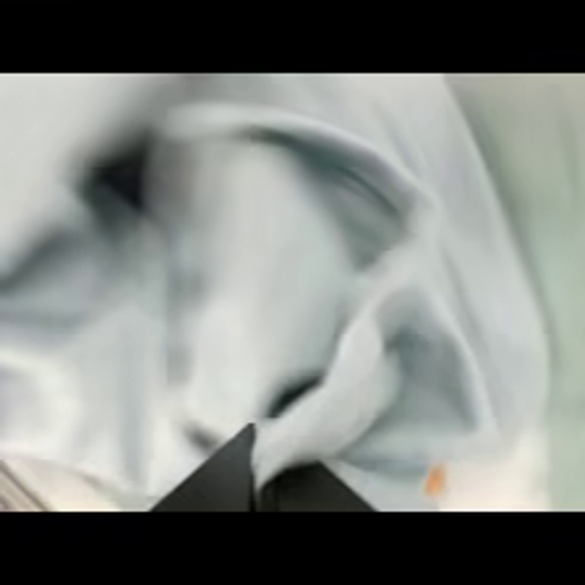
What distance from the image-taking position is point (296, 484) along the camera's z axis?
14.5 centimetres

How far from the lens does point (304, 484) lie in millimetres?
144
